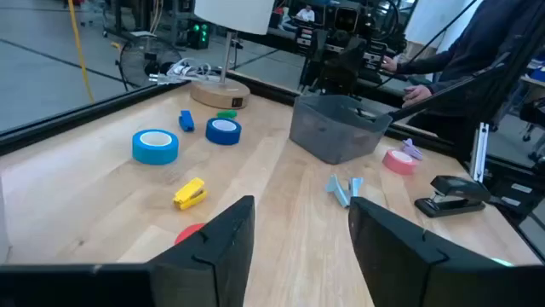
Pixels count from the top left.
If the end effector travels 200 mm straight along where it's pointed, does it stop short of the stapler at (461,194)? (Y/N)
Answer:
Y
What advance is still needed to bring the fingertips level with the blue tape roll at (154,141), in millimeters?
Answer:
283 mm
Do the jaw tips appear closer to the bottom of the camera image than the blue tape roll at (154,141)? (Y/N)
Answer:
Y
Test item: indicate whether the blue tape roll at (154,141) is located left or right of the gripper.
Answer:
Left
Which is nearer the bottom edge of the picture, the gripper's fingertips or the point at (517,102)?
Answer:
The gripper's fingertips
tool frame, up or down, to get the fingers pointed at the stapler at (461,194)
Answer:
Down
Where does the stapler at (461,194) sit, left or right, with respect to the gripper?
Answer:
Right
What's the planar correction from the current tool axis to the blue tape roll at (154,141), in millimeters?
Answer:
Left by 184 mm, then down by 59 mm
